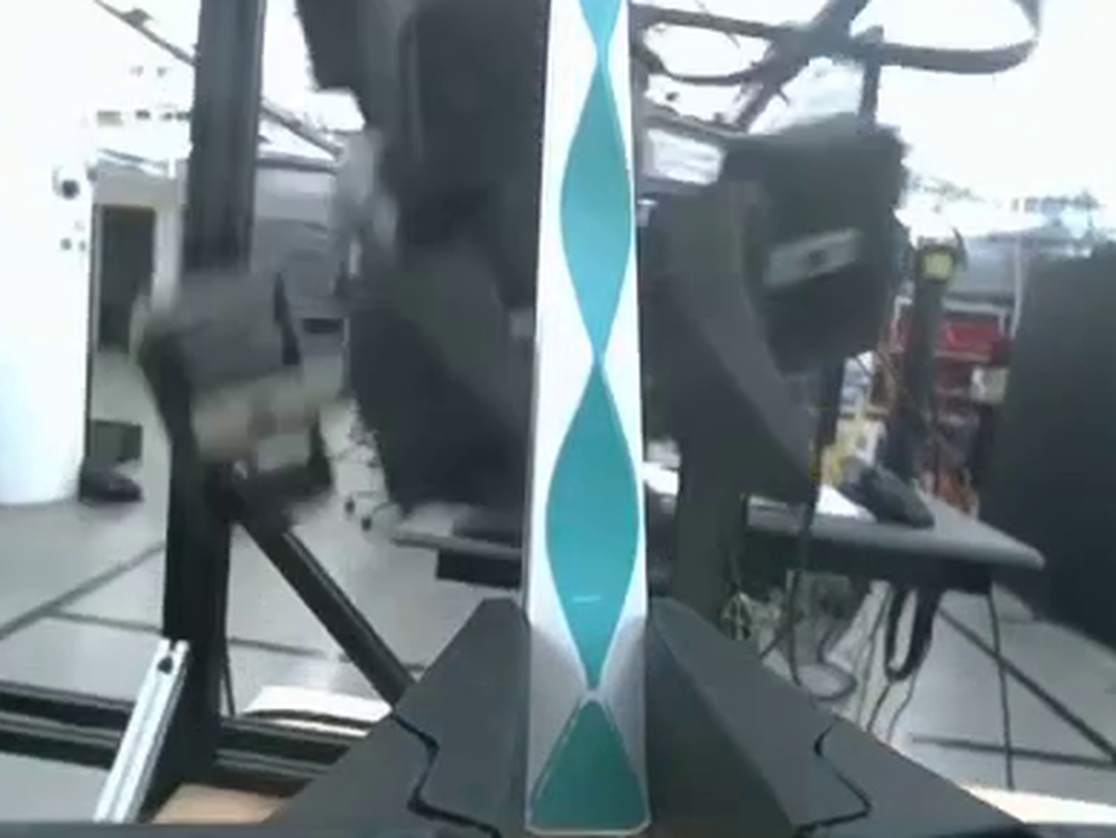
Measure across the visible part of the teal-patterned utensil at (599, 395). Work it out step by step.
Physical size ≈ 1.1 cm
Edges: (535, 396), (638, 395)
Size in the image = √((638 − 535)² + (396 − 395)²) = 103 px
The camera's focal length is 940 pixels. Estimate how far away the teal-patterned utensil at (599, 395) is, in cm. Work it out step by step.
Depth = focal length × physical size ÷ size in the image = 940 × 1.1 ÷ 103 = 10.0 cm
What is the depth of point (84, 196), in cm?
431.0
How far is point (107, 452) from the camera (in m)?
5.04
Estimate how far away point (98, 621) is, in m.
3.32
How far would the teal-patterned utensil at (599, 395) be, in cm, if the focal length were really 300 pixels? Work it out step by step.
Depth = focal length × physical size ÷ size in the image = 300 × 1.1 ÷ 103 = 3.2 cm
